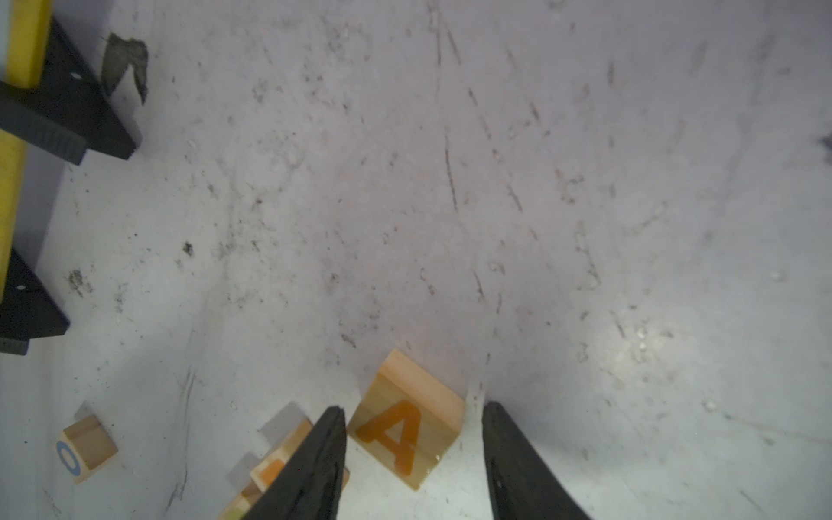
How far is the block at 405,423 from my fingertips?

0.4 centimeters

